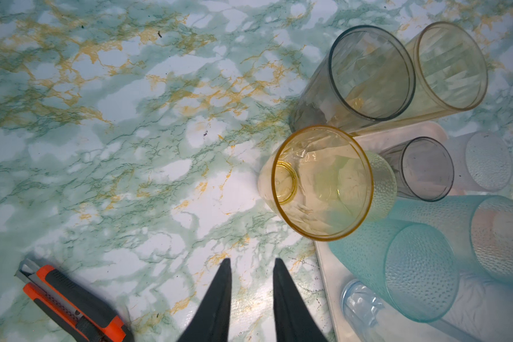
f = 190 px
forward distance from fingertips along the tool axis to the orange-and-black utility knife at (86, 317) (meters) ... 0.060
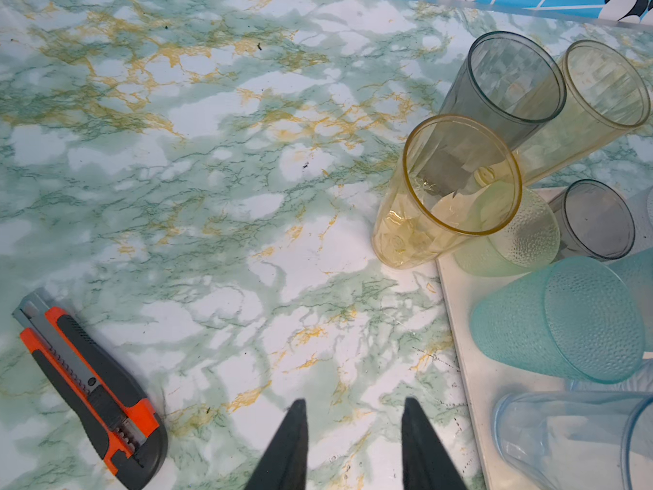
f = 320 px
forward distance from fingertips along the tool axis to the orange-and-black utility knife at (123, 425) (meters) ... 0.094
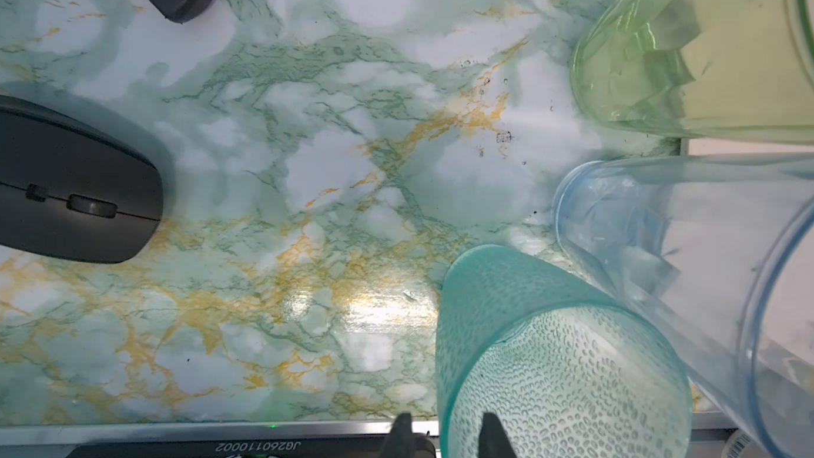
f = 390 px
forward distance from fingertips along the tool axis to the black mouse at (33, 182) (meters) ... 0.098
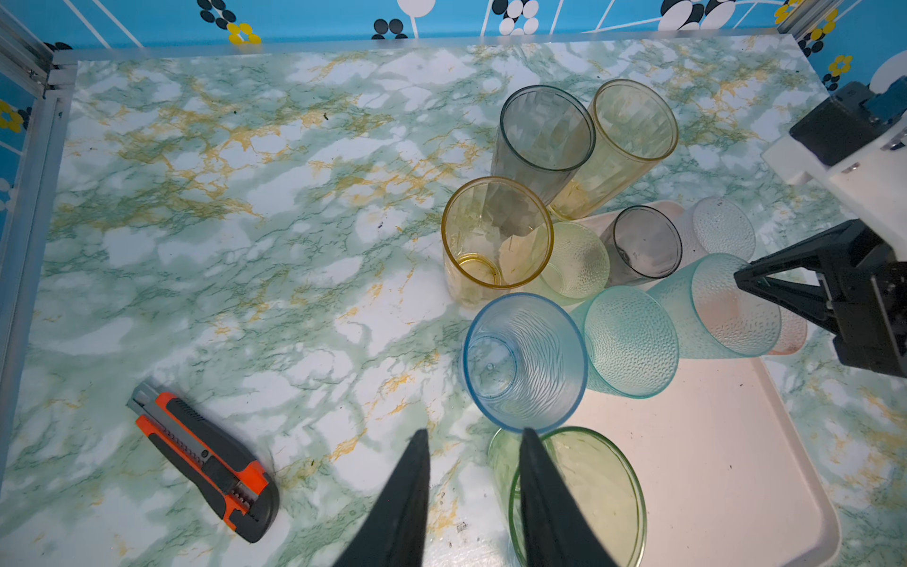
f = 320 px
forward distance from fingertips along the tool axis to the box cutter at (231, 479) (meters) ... 0.100
